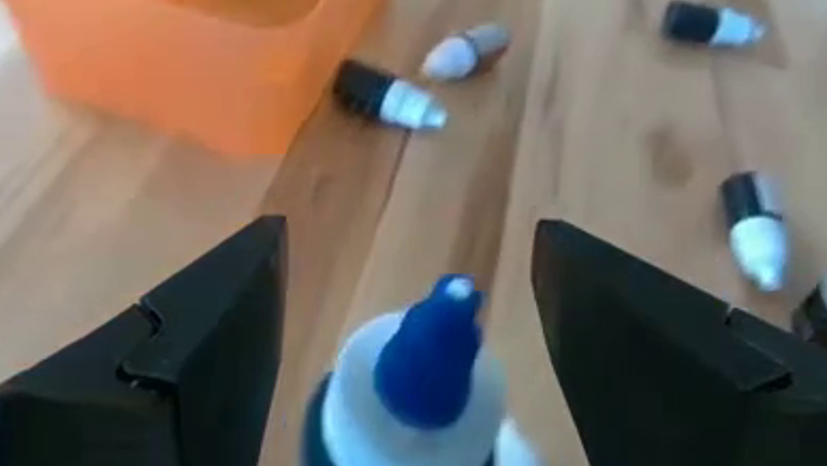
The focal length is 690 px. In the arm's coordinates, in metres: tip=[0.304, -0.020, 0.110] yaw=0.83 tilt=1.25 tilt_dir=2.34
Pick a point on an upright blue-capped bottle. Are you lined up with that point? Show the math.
Upright blue-capped bottle: pixel (424, 366)
Going straight down, the gripper lands: below the image
Offset right in the image ≈ -0.001 m
Offset up in the image ≈ -0.020 m, after correcting for the viewing angle (in raw pixels, the point is above the landing spot)
Image right, in the arm's axes = (cos(yaw), sin(yaw)) = (cos(0.83), sin(0.83)) = (0.675, 0.738)
Image up, in the arm's axes = (-sin(yaw), cos(yaw)) = (-0.738, 0.675)
Move = offset right · image right + offset up · image up = -0.001 · (0.675, 0.738) + (-0.020) · (-0.738, 0.675) = (0.014, -0.014) m
New position = tip + move = (0.304, -0.020) + (0.014, -0.014) = (0.318, -0.034) m
Length of the move = √(0.014² + (-0.014)²) = 0.01980 m
Lined up (within 0.02 m)? 0.01980 < 0.02, so yes
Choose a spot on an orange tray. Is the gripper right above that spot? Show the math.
Orange tray: pixel (163, 65)
Going straight down, the gripper lands: below the image
Offset right in the image ≈ -0.071 m
Offset up in the image ≈ 0.132 m
Image right, in the arm's axes = (cos(yaw), sin(yaw)) = (cos(0.83), sin(0.83)) = (0.675, 0.738)
Image up, in the arm's axes = (-sin(yaw), cos(yaw)) = (-0.738, 0.675)
Move = offset right · image right + offset up · image up = -0.071 · (0.675, 0.738) + 0.132 · (-0.738, 0.675) = (-0.145, 0.037) m
New position = tip + move = (0.304, -0.020) + (-0.145, 0.037) = (0.159, 0.017) m
Length of the move = √((-0.145)² + 0.037²) = 0.150 m
Lined up (within 0.02 m)? 0.150 ≥ 0.02, so no
